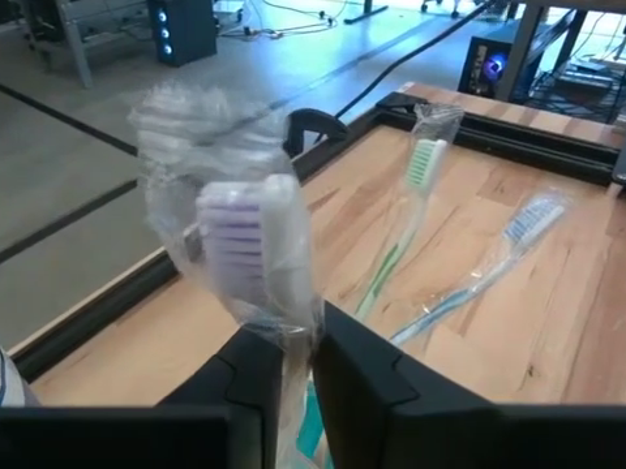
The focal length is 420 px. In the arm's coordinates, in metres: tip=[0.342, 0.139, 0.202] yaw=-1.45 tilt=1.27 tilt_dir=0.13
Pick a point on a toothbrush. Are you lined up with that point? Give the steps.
Toothbrush: pixel (536, 216)
Where the gripper would land, going straight down: below the picture
Offset right in the picture ≈ 0.137 m
Offset up in the picture ≈ 0.109 m
Picture right, in the arm's axes = (cos(yaw), sin(yaw)) = (cos(-1.45), sin(-1.45)) = (0.121, -0.993)
Picture up, in the arm's axes = (-sin(yaw), cos(yaw)) = (0.993, 0.121)
Move = offset right · picture right + offset up · picture up = 0.137 · (0.121, -0.993) + 0.109 · (0.993, 0.121) = (0.125, -0.123) m
Goal = tip + move = (0.342, 0.139) + (0.125, -0.123) = (0.467, 0.016) m
Distance to move = √(0.125² + (-0.123)²) = 0.175 m
Lined up (within 0.02 m)? 0.175 ≥ 0.02, so no
